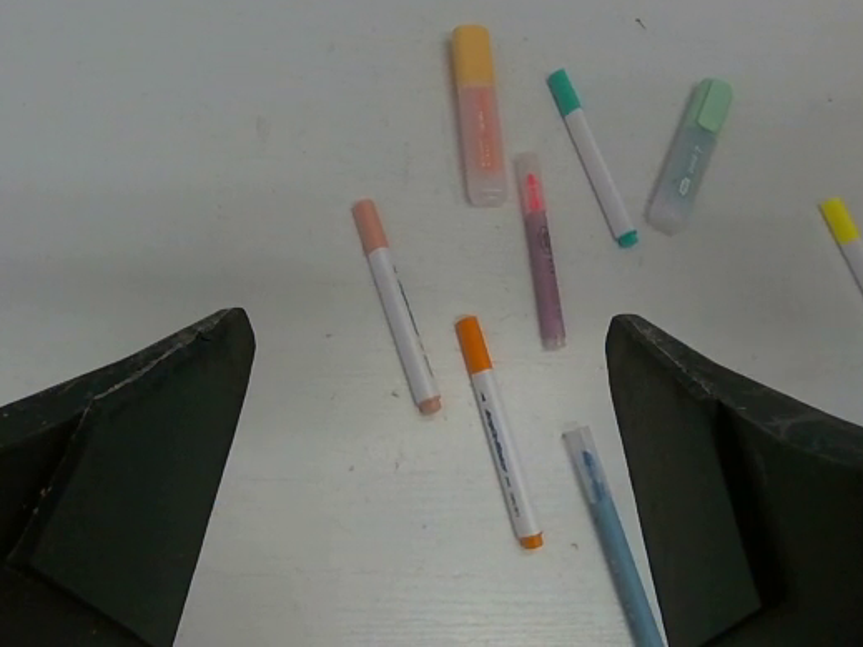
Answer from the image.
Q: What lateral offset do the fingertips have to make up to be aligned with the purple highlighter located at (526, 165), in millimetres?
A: Right 51 millimetres.
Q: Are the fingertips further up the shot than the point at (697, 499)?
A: Yes.
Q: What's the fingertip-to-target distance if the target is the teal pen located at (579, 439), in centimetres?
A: 23.4 centimetres.
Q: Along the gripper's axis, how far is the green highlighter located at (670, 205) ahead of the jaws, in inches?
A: 7.8 inches.
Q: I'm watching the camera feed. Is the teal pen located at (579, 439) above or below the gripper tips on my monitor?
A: Below.
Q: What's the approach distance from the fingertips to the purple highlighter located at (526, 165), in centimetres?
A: 21.6 centimetres.
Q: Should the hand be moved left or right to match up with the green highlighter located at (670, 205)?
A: Right.
